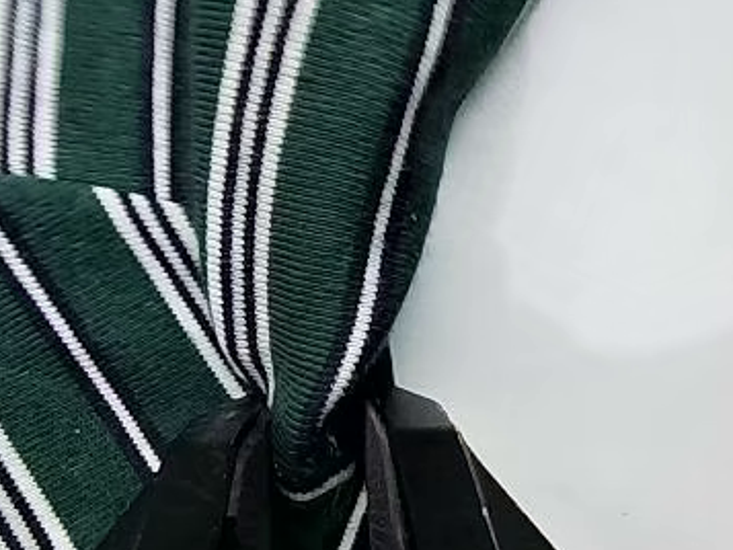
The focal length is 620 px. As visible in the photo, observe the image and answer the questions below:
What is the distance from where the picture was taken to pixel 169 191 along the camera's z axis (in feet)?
0.324

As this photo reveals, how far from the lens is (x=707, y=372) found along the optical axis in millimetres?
112

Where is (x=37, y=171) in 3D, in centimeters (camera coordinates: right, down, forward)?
(-5.3, -1.7, 9.8)

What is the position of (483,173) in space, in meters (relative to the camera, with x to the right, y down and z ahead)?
(0.019, -0.016, 0.111)

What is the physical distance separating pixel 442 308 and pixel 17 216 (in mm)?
71

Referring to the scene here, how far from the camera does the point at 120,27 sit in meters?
0.108

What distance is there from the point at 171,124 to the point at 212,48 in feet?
0.043

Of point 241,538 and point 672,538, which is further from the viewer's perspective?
point 672,538

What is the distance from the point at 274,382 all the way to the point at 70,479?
3.6 centimetres

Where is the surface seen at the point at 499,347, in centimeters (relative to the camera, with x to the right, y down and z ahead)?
(2.2, 1.3, 10.8)

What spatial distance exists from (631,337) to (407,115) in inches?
2.10

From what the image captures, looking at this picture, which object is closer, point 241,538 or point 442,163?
point 241,538

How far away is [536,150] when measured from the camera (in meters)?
0.113

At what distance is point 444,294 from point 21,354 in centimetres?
6.9

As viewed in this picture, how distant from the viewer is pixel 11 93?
10.0 centimetres

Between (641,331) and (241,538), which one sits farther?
(641,331)

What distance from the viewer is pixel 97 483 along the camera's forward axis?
8.9 cm

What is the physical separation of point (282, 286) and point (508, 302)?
0.041 metres

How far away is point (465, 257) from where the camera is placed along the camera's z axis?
0.109 m

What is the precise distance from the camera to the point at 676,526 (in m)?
0.107

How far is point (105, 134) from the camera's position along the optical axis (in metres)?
0.101
